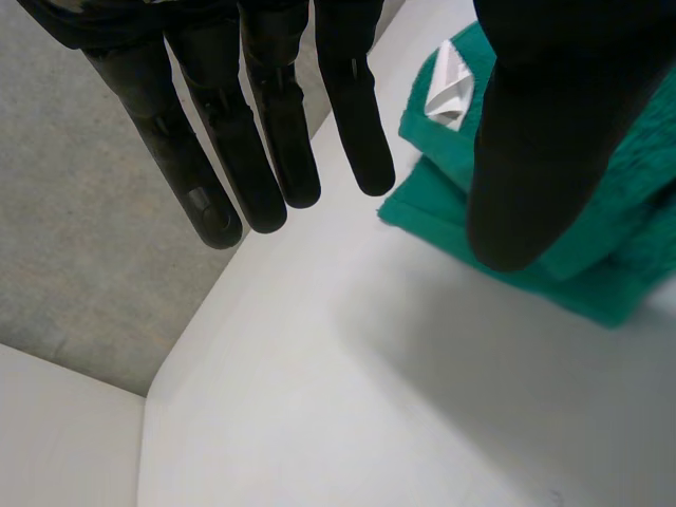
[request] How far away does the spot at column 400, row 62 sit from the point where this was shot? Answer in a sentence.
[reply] The camera is 531 mm from the spot at column 400, row 62.
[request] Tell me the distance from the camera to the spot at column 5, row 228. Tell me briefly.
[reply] About 536 mm.
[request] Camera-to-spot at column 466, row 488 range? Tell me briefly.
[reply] Depth: 162 mm.
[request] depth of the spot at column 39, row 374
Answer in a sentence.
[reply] I'd say 542 mm.
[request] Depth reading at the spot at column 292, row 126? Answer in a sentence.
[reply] I'd estimate 142 mm.
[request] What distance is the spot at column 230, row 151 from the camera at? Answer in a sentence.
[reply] It's 128 mm away.
